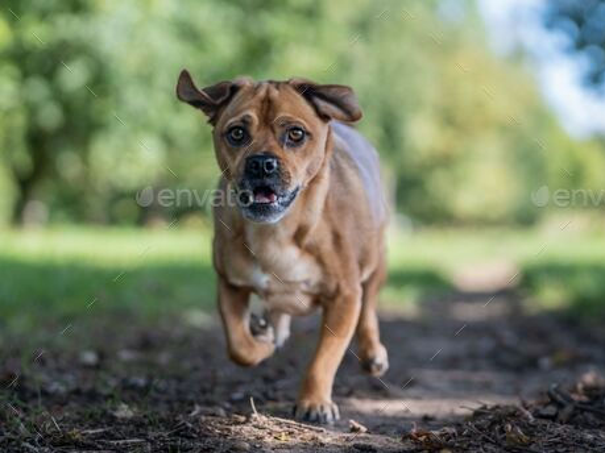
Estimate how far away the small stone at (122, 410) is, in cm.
400.8
